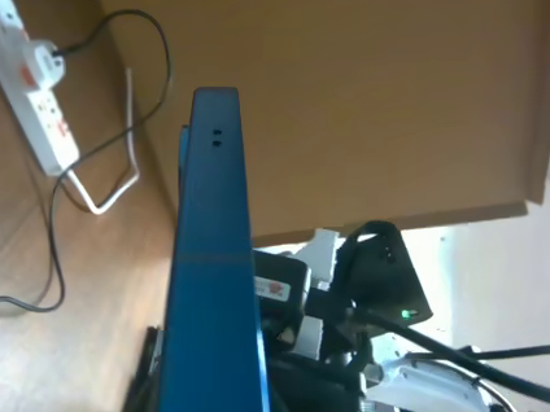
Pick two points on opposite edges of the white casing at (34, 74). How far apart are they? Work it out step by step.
Actual span ≈ 7.0 cm
Opposite edges: (3, 90), (61, 61)
Span in pixels = √((61 - 3)² + (90 - 61)²) = 65 px
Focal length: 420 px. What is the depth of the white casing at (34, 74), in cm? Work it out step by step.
Distance from the camera = focal length × actual span / span in pixels = 420 × 7.0 / 65 = 45.2 cm
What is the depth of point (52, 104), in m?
0.504
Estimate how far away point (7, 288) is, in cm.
41.1
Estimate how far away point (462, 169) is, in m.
0.887
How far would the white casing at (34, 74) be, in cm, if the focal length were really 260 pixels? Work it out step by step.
Distance from the camera = focal length × actual span / span in pixels = 260 × 7.0 / 65 = 28.0 cm
